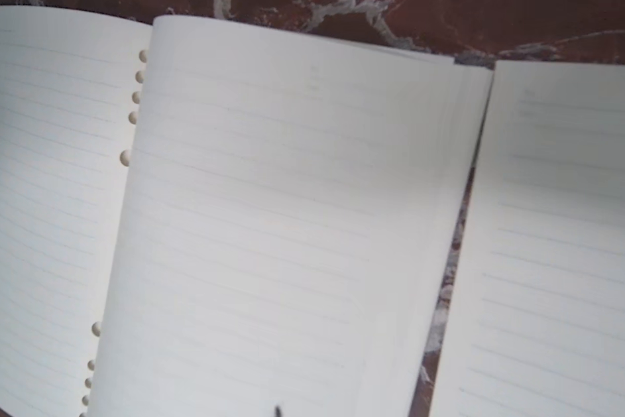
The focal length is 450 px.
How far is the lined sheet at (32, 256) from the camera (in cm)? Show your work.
True size: about 23.2 cm
Opposite edges: (7, 412), (72, 11)
Size in pixels = sqrt((72 - 7)^2 + (412 - 11)^2) = 406 px
Distance = focal length * true size / size in pixels = 450 * 23.2 / 406 = 25.7 cm
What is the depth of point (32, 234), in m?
0.269
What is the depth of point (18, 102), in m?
0.275
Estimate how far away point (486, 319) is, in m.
0.160
